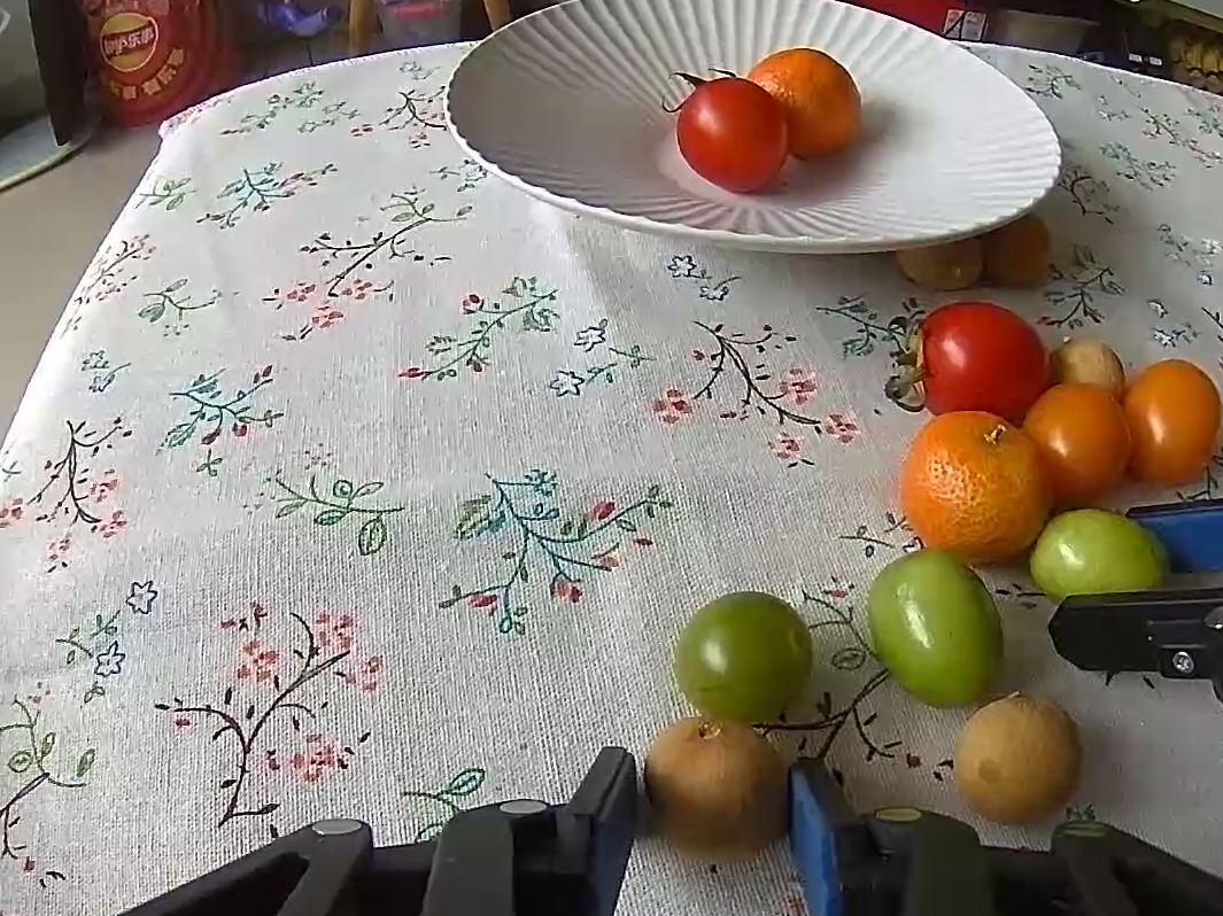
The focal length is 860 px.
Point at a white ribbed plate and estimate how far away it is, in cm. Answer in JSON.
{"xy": [559, 99], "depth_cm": 26.9}
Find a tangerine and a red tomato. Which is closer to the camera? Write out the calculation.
Tangerine: at (974, 478), depth: about 18.2 cm
Red tomato: at (732, 125), depth: about 24.6 cm
Compare the depths: 18.2 < 24.6
Closer: tangerine
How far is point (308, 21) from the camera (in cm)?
89.7
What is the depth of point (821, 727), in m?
0.175
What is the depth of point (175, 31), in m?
0.844
